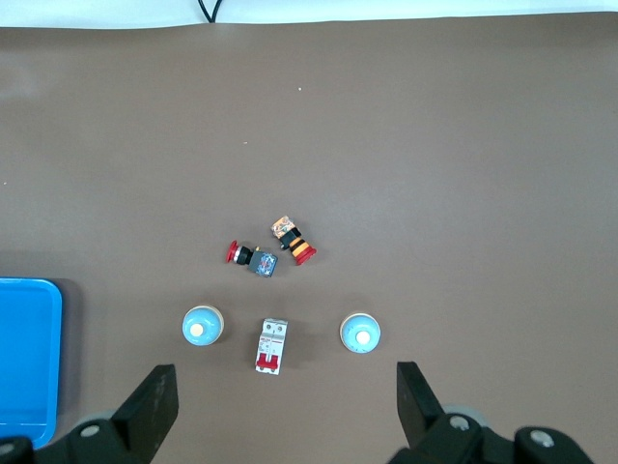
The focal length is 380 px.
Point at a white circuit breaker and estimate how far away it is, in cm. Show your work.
Pixel: (268, 357)
Edge pixels: (266, 372), (275, 319)
Apparent size = sqrt((275 - 266)^2 + (372 - 319)^2) = 54 px
Actual size ≈ 7.7 cm
Depth = focal length * actual size / apparent size = 380 * 7.7 / 54 = 54.2 cm
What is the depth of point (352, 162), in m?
0.622
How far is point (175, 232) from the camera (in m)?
0.617
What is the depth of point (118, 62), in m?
0.625
